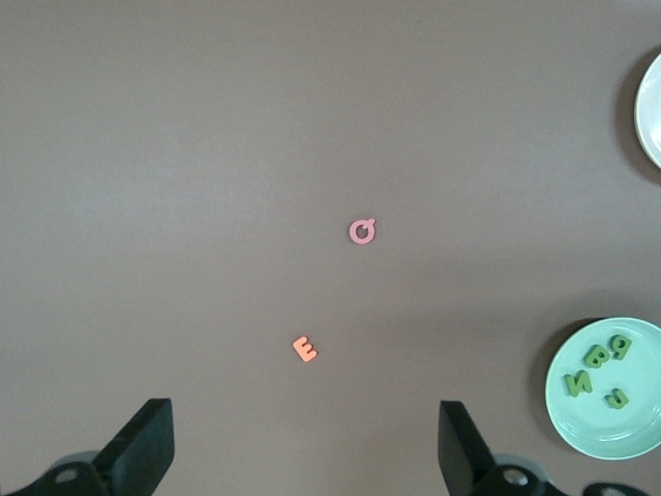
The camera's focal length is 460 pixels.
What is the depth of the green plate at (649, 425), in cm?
63.8
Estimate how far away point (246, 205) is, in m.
0.61
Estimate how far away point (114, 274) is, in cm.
61.5
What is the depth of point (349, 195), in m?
0.61
